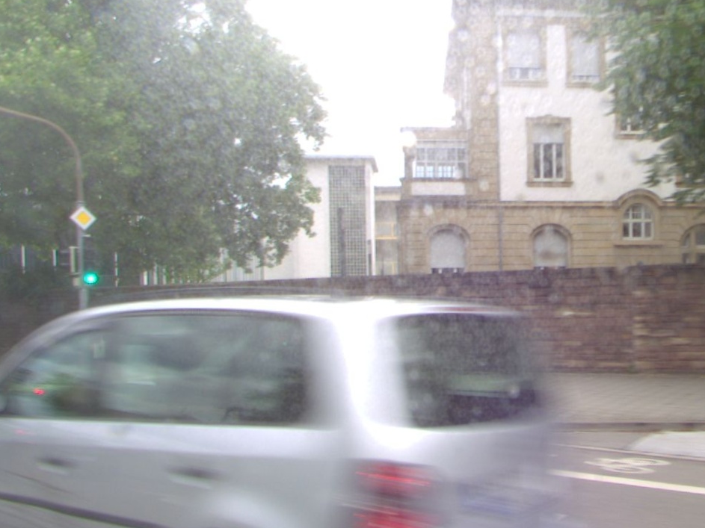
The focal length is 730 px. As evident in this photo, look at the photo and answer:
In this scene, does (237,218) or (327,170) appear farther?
(327,170)

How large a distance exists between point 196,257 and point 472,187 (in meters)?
12.0

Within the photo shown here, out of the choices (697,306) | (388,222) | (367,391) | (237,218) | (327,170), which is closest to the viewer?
(367,391)

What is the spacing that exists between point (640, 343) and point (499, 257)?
17.7 meters

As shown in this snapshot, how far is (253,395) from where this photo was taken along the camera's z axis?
11.7 ft

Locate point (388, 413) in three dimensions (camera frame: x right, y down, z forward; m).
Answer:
(0.16, 0.62, 3.18)

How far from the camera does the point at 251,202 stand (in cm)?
2865

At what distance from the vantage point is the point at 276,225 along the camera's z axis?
30306 millimetres

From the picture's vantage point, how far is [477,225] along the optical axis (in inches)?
1280

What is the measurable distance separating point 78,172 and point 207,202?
11.5 m

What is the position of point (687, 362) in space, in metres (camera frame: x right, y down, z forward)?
(6.92, 1.94, 14.22)

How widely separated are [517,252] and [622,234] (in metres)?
4.88

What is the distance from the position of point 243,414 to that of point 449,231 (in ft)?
98.3

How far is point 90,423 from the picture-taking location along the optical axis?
3.91m

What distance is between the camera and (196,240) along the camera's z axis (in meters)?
31.4

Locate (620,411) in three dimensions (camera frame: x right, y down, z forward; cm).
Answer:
(122, 65, 318)

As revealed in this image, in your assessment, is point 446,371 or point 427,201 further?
point 427,201

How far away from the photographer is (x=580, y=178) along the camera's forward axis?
106 feet

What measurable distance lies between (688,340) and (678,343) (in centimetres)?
21

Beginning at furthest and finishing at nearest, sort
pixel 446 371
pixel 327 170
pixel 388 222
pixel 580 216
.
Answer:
1. pixel 388 222
2. pixel 327 170
3. pixel 580 216
4. pixel 446 371

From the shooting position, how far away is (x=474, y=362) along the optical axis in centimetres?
247

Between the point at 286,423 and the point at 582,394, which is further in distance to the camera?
the point at 286,423

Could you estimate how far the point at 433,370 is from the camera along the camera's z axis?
2.52 metres
